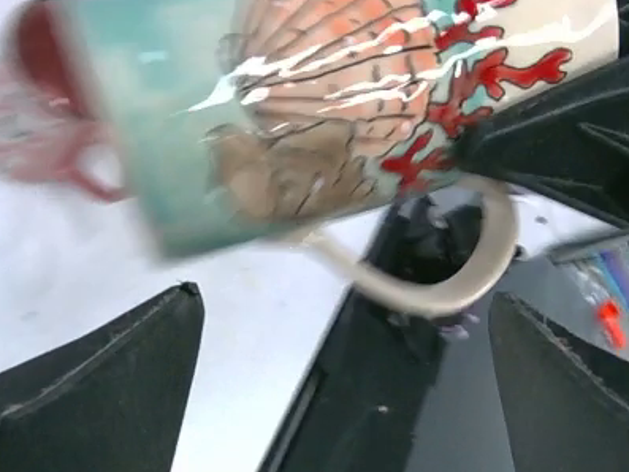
how much farther the spot at pixel (194,433) is than the spot at pixel (593,84): 33.9 centimeters.
lens-to-spot at pixel (15,26) distance: 37.9 centimeters.
3D dist the spot at pixel (194,433) to the spot at pixel (593,84): 42.8 centimeters.
camera-to-spot at pixel (350,349) distance: 63.6 centimeters.
closer one (the spot at pixel (357,206), the spot at pixel (412,369)): The spot at pixel (357,206).
